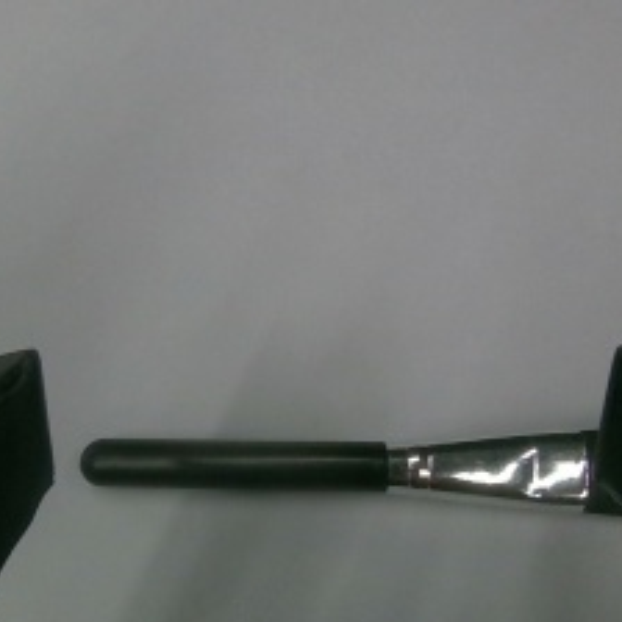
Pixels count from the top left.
What is the Euclidean distance between the silver ferrule @ (517, 467) and the dark handle @ (173, 465) (cm)? approximately 8.3 cm
How wide does the dark handle measure (cm)? approximately 1.1 cm
what length is the dark handle
Give it in cm. approximately 7.4 cm
What distance is the dark handle from the camera at (cm)? approximately 14.5 cm
